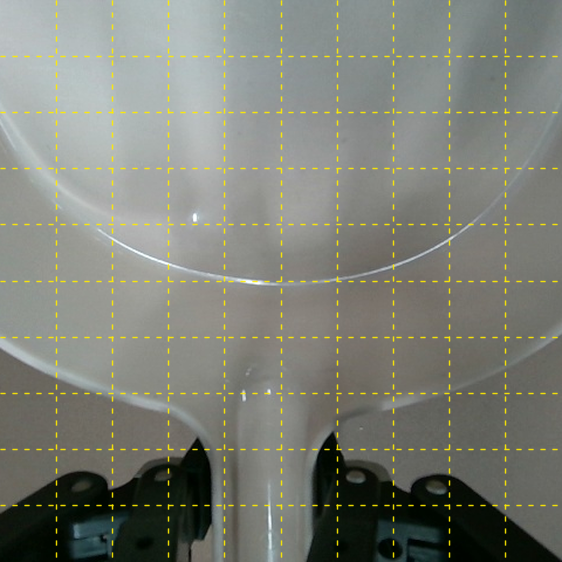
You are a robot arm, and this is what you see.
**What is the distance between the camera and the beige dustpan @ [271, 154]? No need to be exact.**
16 cm.

